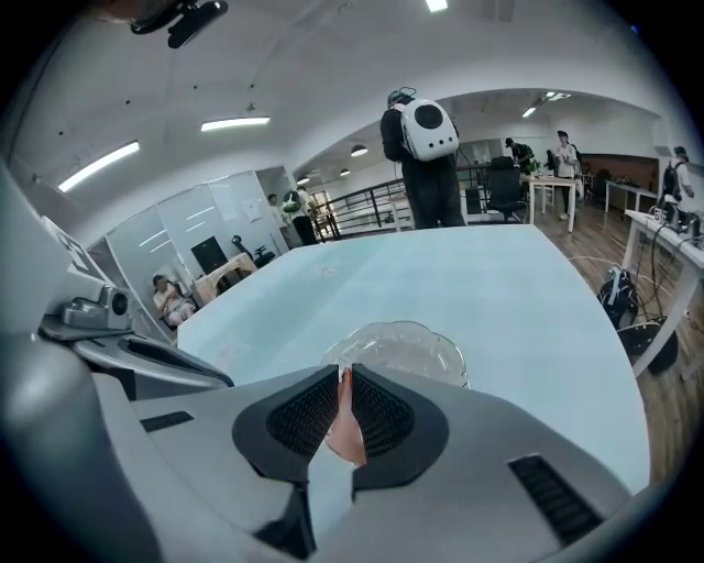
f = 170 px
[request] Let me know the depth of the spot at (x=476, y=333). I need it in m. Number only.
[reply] 0.181
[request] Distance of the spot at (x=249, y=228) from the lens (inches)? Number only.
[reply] 115.0
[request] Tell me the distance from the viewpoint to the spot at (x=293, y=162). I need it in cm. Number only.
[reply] 328.7
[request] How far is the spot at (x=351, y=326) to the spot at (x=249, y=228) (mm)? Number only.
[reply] 3525
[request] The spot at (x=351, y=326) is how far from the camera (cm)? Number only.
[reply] 27.7
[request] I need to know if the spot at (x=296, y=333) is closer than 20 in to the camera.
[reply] yes
